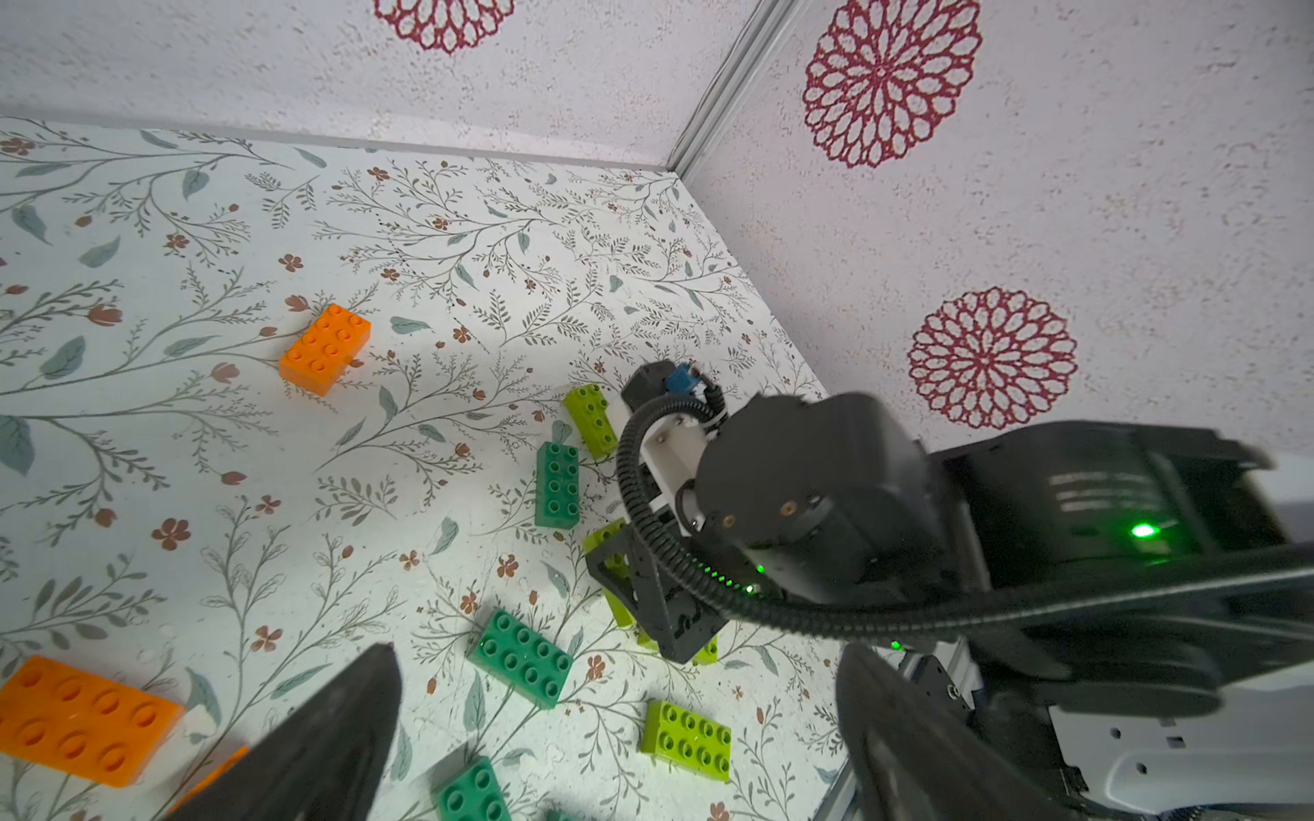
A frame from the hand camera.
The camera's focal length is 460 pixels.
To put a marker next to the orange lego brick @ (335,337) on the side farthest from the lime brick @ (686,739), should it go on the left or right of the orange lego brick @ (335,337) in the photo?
Left.
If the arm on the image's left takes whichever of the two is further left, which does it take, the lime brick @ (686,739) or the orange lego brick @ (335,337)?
The orange lego brick.
